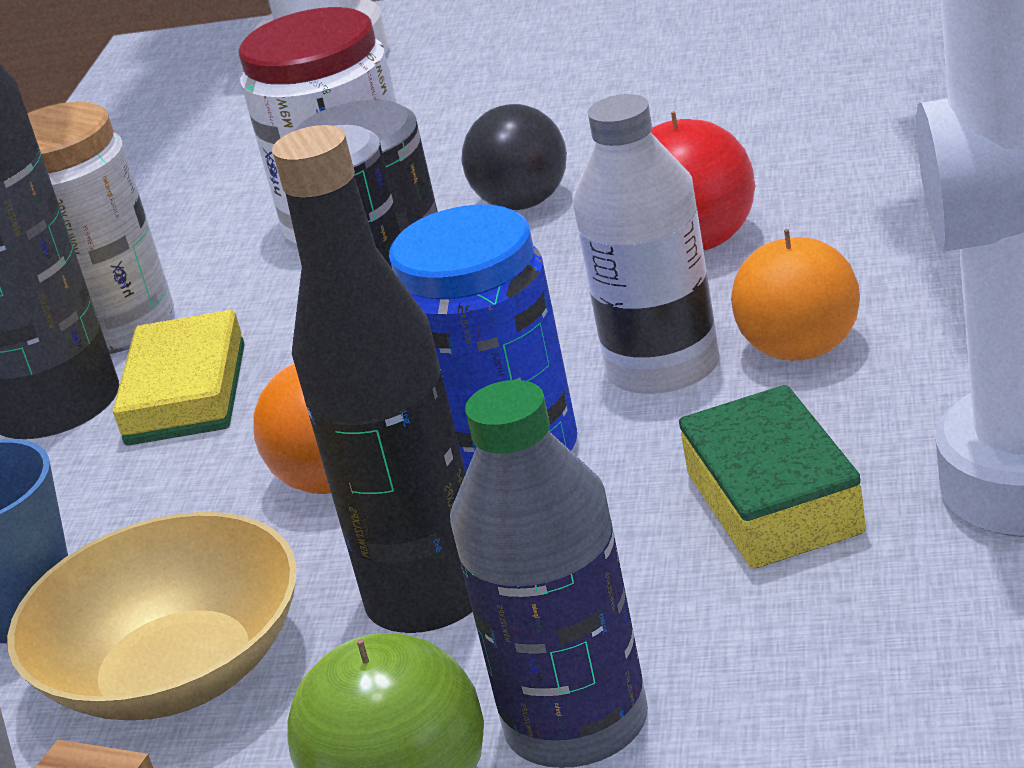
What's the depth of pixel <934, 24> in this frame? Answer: About 1354 millimeters
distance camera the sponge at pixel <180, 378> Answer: About 1089 millimeters
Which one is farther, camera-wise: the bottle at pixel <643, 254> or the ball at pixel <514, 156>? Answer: The ball
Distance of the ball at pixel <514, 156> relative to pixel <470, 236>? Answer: About 258 millimeters
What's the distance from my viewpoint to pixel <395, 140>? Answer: About 1096 millimeters
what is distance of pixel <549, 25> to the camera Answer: About 1479 millimeters
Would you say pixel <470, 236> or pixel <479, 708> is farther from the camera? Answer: Pixel <470, 236>
